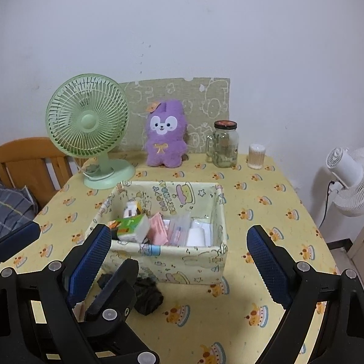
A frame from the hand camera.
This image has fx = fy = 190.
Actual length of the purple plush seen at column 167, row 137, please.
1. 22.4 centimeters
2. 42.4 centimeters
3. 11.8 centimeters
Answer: 1
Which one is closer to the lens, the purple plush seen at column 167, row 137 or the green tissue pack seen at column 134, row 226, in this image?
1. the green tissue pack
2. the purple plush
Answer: 1
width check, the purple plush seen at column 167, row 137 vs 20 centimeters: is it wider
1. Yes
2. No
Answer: 2
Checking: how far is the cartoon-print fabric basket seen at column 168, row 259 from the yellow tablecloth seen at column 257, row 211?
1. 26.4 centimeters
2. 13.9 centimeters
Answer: 1
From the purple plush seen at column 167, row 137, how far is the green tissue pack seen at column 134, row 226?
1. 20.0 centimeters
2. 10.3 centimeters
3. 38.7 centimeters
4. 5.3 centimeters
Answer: 3
